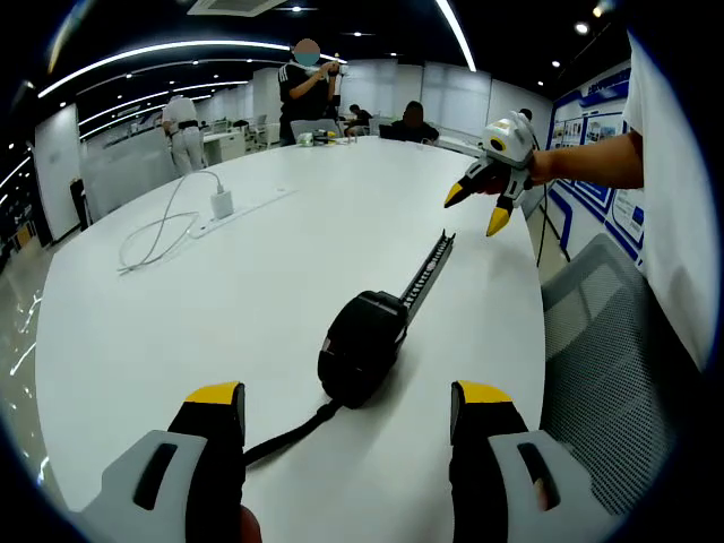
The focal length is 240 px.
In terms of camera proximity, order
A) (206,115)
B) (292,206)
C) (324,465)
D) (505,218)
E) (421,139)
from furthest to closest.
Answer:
(206,115), (421,139), (292,206), (505,218), (324,465)

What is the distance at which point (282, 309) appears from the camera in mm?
267

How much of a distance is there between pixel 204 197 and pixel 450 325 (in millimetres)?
658

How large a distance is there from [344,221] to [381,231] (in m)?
0.075

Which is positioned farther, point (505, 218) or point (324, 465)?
point (505, 218)

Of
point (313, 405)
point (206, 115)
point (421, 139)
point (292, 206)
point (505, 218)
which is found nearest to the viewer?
point (313, 405)

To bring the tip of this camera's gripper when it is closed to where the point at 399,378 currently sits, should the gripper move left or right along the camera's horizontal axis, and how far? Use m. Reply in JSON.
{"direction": "right", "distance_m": 0.038}

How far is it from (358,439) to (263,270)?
9.73 inches

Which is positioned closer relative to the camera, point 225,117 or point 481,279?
point 481,279

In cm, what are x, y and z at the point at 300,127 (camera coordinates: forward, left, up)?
(124.2, 33.8, 91.3)

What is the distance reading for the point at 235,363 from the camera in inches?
8.06

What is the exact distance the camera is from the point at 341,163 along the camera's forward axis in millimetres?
835

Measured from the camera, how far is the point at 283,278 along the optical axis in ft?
1.012

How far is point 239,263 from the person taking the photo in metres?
0.327

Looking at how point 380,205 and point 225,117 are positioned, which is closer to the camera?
point 380,205

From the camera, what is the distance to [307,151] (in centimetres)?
104.0

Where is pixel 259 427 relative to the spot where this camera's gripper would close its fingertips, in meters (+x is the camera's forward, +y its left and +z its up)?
(0.044, 0.084, -0.068)

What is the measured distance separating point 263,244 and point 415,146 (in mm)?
1520

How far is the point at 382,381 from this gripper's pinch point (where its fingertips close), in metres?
0.096

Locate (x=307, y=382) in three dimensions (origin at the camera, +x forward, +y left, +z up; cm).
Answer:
(20.0, 4.4, -9.7)

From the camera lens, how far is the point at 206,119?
4.554 metres

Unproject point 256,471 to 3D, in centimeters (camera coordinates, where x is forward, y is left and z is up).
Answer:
(12.8, 7.7, -15.2)

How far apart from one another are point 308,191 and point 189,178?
57.9 centimetres

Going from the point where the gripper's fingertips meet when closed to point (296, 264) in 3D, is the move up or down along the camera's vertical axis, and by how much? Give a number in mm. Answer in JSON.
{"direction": "up", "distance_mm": 75}

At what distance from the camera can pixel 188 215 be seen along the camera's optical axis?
0.451 metres

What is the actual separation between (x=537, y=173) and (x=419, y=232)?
25.2 cm

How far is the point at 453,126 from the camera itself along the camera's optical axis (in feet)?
14.095
